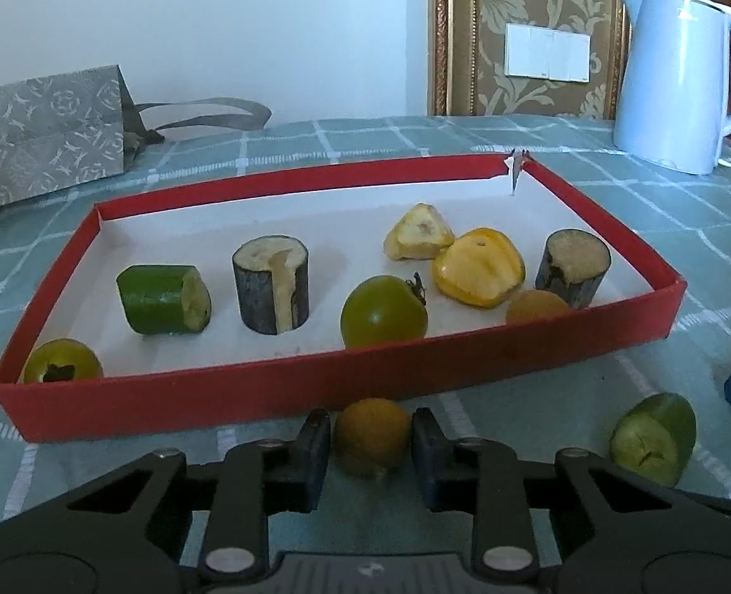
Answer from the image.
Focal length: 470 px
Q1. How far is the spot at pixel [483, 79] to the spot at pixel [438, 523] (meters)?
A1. 0.72 m

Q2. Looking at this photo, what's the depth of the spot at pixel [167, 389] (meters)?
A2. 0.15 m

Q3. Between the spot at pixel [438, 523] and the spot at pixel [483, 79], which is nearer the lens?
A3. The spot at pixel [438, 523]

